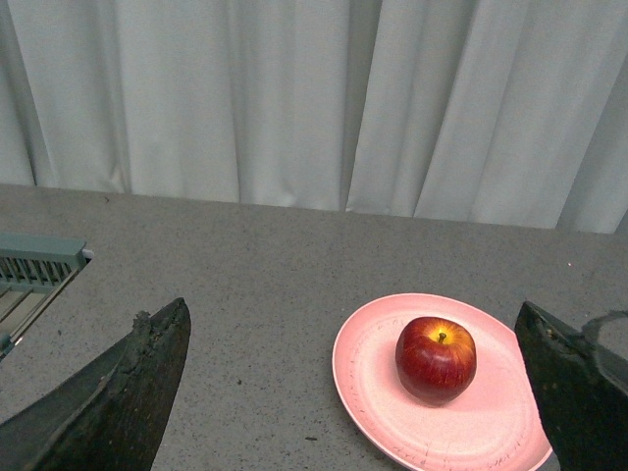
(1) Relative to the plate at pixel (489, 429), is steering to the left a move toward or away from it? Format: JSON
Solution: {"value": "away from"}
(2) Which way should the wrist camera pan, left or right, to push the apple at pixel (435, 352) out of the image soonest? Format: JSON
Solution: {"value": "left"}
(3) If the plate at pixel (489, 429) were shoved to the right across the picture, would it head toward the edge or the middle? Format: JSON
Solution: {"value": "the edge"}
